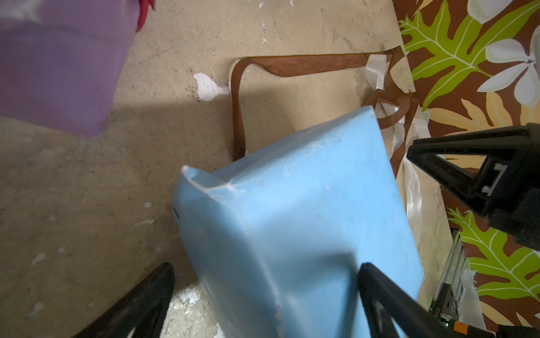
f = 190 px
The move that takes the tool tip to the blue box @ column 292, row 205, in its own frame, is 0.4 in to the right, 1.6 in up and 0.0 in forward.
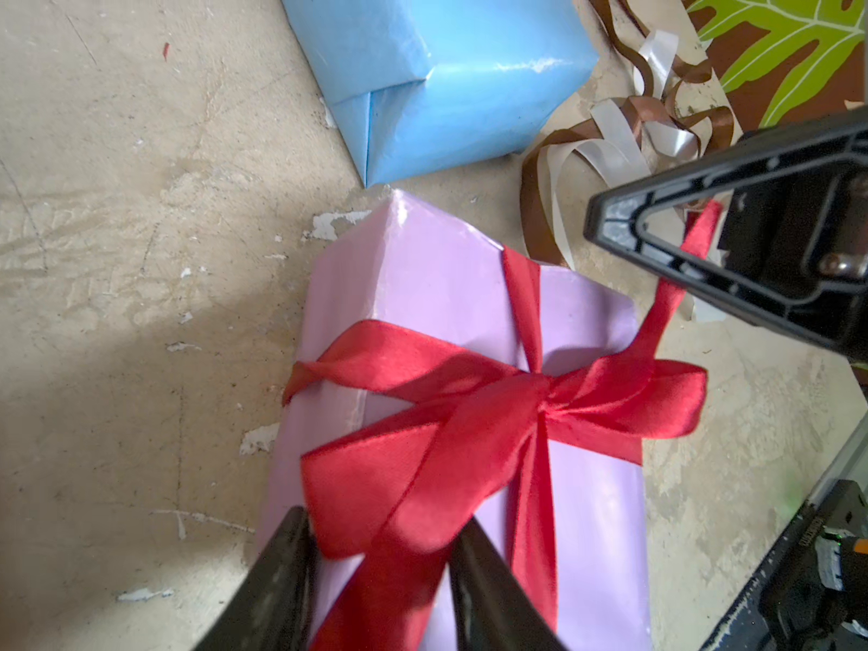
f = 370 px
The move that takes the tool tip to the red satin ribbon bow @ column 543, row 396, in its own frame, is 1.8 in to the right, 0.9 in up and 0.9 in forward.
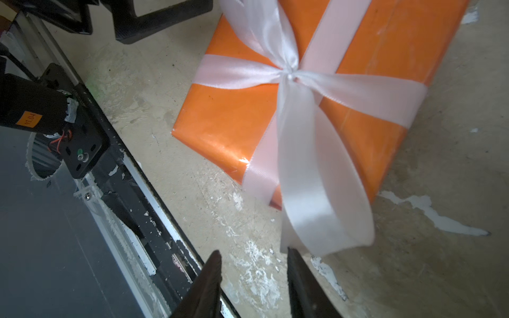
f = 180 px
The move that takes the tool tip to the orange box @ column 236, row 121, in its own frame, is 0.4 in to the left, 2.3 in up and 1.8 in forward.
